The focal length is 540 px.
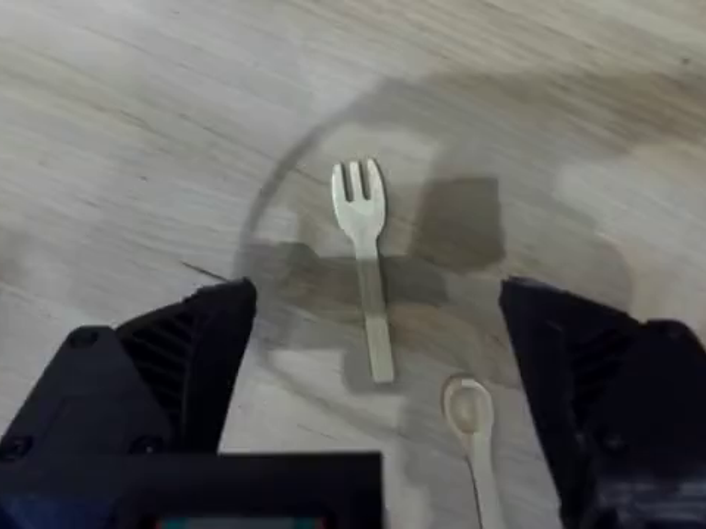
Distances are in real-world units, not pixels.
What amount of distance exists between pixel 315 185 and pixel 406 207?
4.6 centimetres

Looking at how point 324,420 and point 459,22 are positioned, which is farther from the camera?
point 324,420

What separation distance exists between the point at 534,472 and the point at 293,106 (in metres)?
0.226

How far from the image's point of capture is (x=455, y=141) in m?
0.256

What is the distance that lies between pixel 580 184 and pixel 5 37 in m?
0.288

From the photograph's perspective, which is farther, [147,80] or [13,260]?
[13,260]

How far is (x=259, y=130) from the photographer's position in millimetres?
263

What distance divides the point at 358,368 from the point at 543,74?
0.171m

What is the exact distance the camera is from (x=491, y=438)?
28.1cm

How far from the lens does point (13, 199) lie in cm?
28.0

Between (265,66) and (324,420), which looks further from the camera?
(324,420)

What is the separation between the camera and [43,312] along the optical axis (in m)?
0.290

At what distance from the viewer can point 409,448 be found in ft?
0.940

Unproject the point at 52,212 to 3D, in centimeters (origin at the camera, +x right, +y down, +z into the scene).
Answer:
(-15.3, -2.7, 28.0)

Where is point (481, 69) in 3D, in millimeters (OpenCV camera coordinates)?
(61, -92, 250)

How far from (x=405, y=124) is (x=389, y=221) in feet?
0.156

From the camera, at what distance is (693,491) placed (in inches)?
3.93

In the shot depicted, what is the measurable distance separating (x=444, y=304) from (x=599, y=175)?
97mm

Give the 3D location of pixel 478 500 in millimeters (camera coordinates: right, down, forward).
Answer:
(67, 126, 286)

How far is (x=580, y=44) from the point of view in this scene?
9.61 inches

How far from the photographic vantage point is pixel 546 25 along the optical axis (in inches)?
9.61
